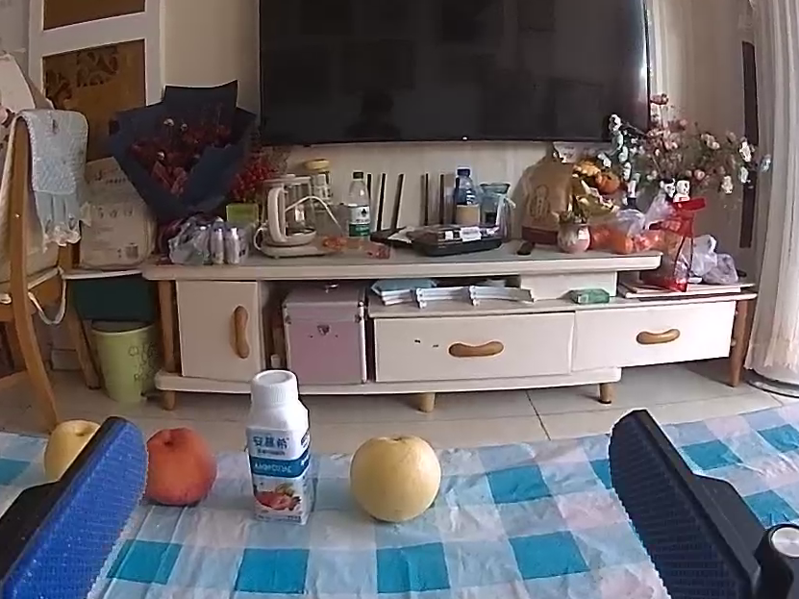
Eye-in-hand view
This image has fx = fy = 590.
Which direction, right or left, gets the red apple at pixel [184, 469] over to the pink bin at pixel [322, 317]?
A) left
B) right
B) right
The pink bin at pixel [322, 317] stays where it is. Does the green waste basket at pixel [125, 348] need to be moved left or right to reach it?
A) right
B) left
A) right
Is a gripper opening of 10 cm too small to fit around the pink bin at pixel [322, 317]?
A) Yes
B) No
A) Yes
i need to know: does the green waste basket at pixel [125, 348] go farther from the camera or closer to the camera when it's moved to the red apple?
A) farther
B) closer
B) closer
If the pink bin at pixel [322, 317] is your reference, is the red apple up or down in this image?
A) up
B) down
B) down
With the camera as the reference point, is the red apple farther or closer than the pink bin at pixel [322, 317]?
A) closer
B) farther
A) closer
